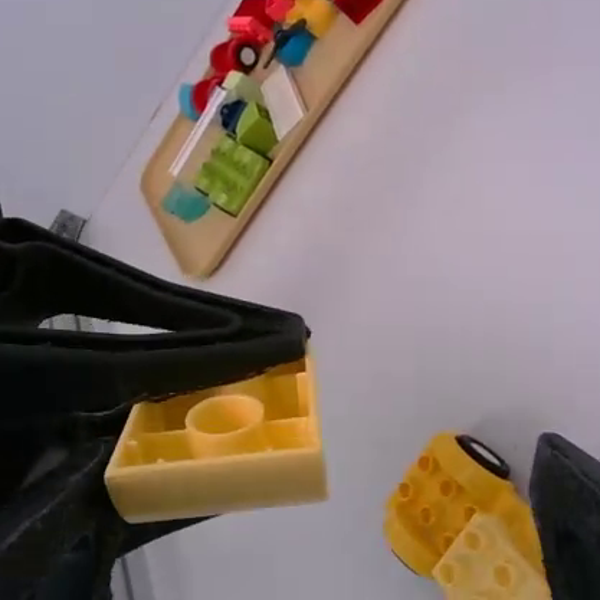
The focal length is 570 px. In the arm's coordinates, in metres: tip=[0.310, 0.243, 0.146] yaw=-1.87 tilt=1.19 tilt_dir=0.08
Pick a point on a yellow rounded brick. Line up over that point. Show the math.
Yellow rounded brick: pixel (222, 487)
Spot straight below the gripper: (328, 468)
Error right in the image ~ -0.006 m
Error up in the image ~ -0.005 m
Image right, in the arm's axes = (cos(yaw), sin(yaw)) = (cos(-1.87), sin(-1.87)) = (-0.295, -0.956)
Image up, in the arm's axes = (-sin(yaw), cos(yaw)) = (0.956, -0.295)
Move = error right * image right + error up * image up = -0.006 * (-0.295, -0.956) + (-0.005) * (0.956, -0.295) = (-0.003, 0.007) m
Target = tip + move = (0.310, 0.243) + (-0.003, 0.007) = (0.307, 0.250) m
Distance to move = sqrt((-0.003)**2 + 0.007**2) = 0.008 m
Lined up before the move (within 0.02 m)? 0.008 < 0.02, so yes
